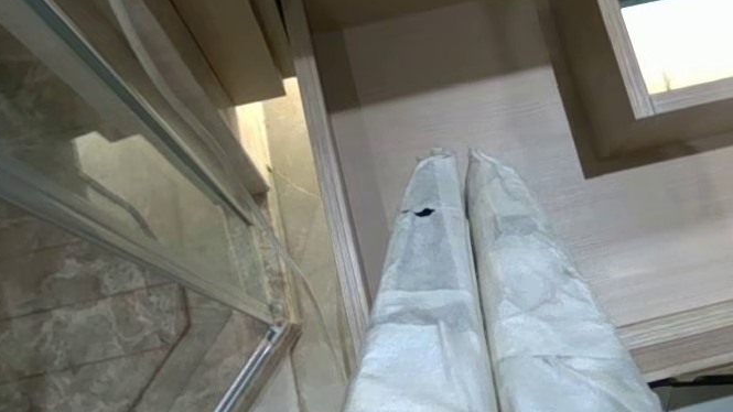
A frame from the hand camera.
The distance from the camera to the surface at column 634, row 321 is 0.61 m.
The distance from the camera to the surface at column 612, row 114 is 0.58 m.
The distance from the camera to the surface at column 181, row 66 is 0.53 m.
